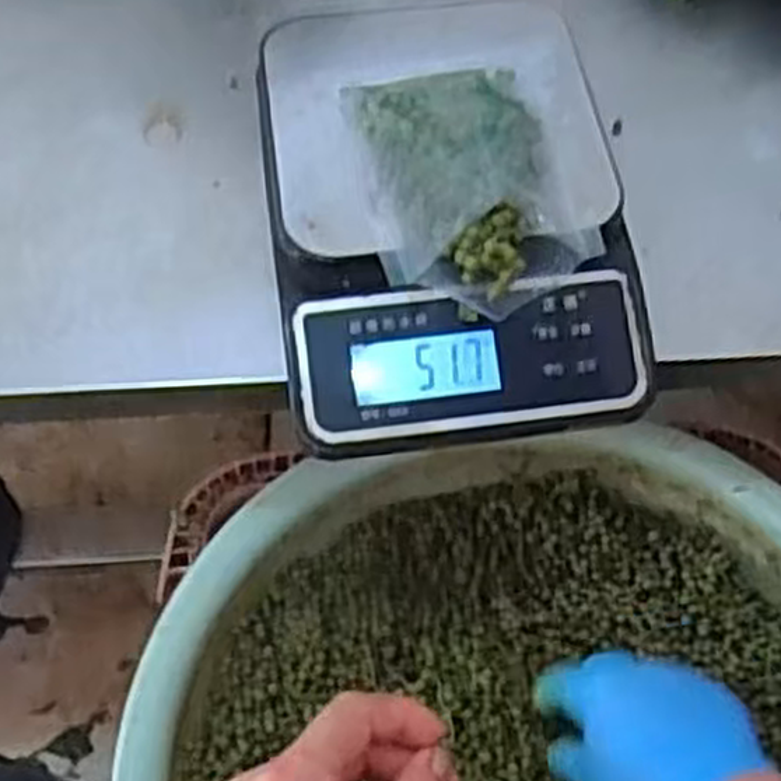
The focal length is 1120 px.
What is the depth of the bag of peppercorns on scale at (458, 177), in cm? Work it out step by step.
Endpoints: (444, 72), (503, 318)
True size: about 10.5 cm
Size in pixels = sqrt((503 - 444)^2 + (318 - 72)^2) = 253 px
Depth = focal length * true size / size in pixels = 1120 * 10.5 / 253 = 46.5 cm
